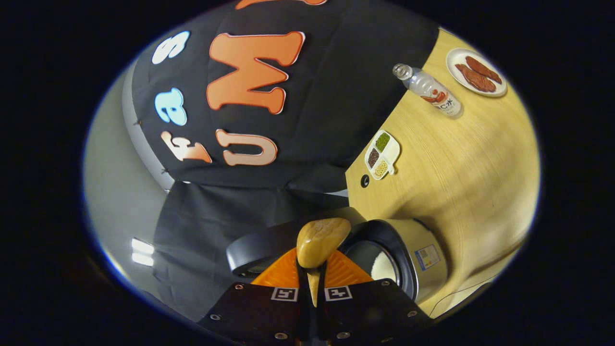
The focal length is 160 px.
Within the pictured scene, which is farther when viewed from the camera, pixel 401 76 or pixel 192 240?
pixel 192 240

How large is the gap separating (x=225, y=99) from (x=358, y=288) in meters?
0.644

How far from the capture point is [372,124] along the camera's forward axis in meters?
0.561

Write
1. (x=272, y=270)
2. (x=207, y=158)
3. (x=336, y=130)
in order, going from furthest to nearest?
1. (x=207, y=158)
2. (x=336, y=130)
3. (x=272, y=270)

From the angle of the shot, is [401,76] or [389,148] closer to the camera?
[401,76]

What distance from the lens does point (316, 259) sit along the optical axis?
0.319 ft

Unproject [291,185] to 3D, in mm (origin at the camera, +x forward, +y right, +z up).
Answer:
(969, -105, -62)

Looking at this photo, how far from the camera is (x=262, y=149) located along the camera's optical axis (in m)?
0.696

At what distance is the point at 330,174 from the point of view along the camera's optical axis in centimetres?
89.0

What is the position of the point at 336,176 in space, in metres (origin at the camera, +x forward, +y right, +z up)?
(0.906, 0.166, 0.000)

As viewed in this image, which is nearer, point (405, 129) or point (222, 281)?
point (405, 129)

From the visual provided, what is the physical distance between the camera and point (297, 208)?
0.936 m

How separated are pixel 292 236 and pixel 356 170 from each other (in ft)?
2.123

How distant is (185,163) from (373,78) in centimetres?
105.4

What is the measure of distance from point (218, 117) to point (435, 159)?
74.9cm

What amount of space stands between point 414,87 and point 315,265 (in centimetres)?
34.3

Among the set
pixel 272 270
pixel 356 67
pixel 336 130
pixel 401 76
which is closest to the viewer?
pixel 272 270

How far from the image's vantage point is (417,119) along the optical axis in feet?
1.149

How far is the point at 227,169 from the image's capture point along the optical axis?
2.714 ft

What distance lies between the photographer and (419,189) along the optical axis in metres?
0.331

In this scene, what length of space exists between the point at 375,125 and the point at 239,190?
905 mm

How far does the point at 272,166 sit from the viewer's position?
83.5 centimetres

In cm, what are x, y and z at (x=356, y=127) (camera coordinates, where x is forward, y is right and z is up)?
(57.8, 19.8, 22.6)
